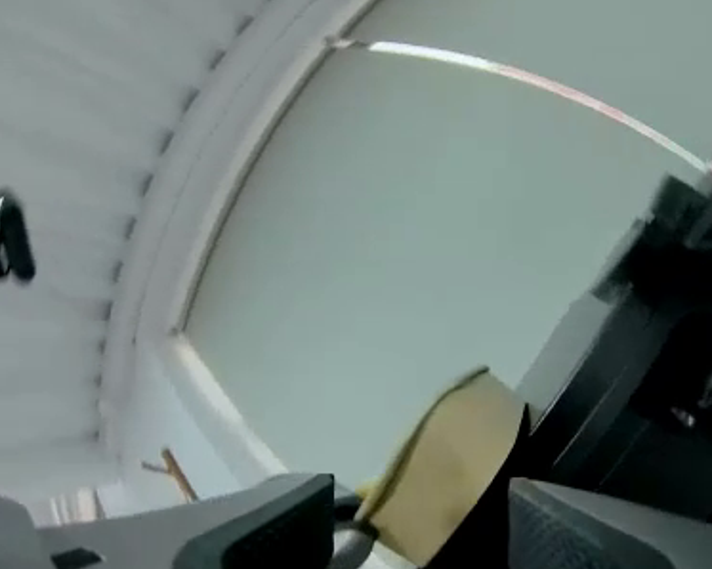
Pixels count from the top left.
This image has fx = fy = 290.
Q1. The spot at pixel x=188, y=443 nearer to the lens than the spot at pixel x=459, y=111?
A1. No.

Q2. Let me know the depth of the spot at pixel x=386, y=233.
A2. 97.7 centimeters.

Q3. how much deeper in the frame is the spot at pixel x=245, y=102 than the spot at pixel x=598, y=344
A3. 123.8 centimeters.

Q4. How far is the spot at pixel x=598, y=344 located from the spot at pixel x=459, y=111?
A4. 107.4 centimeters.

